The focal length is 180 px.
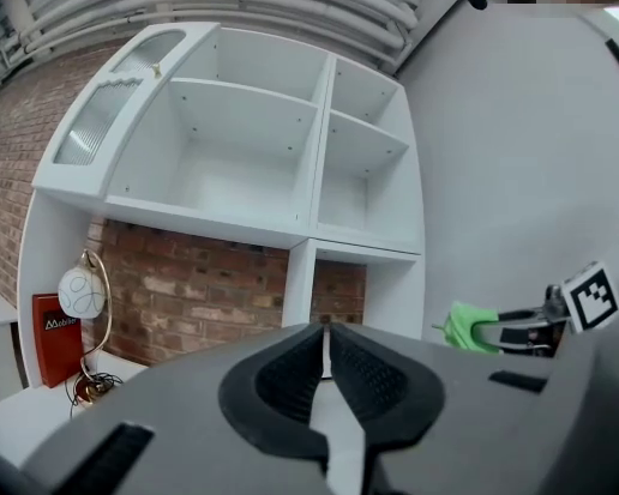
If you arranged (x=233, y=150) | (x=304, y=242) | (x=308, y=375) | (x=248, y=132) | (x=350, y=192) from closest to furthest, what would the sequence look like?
(x=308, y=375) → (x=304, y=242) → (x=248, y=132) → (x=233, y=150) → (x=350, y=192)

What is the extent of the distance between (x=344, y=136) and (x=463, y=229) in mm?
573

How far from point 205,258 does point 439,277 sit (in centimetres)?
88.8

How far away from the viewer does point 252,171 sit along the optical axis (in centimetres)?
56.1

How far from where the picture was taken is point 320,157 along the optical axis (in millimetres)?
353

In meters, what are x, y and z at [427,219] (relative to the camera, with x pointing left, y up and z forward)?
(-0.551, 0.124, 0.739)

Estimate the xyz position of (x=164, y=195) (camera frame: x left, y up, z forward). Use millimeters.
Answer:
(440, 147, 464)

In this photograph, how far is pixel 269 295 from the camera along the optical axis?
593 millimetres

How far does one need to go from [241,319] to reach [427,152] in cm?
111.1

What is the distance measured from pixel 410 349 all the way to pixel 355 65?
2.556 feet

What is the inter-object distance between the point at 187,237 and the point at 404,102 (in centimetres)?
89.0

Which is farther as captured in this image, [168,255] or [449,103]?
[449,103]

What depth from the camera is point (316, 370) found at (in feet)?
0.338

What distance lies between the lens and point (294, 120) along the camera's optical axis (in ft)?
1.375

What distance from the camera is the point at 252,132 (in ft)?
1.573

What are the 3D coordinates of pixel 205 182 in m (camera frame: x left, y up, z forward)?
(0.334, 0.201, 0.521)

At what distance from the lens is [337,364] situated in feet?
0.336

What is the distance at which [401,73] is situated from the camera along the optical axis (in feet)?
3.016

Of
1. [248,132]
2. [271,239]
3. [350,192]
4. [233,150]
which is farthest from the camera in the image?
[350,192]

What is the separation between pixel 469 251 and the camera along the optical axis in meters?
0.533

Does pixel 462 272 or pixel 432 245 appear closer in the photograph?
pixel 462 272

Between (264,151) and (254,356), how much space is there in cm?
64.1

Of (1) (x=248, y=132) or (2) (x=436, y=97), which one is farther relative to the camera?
(2) (x=436, y=97)
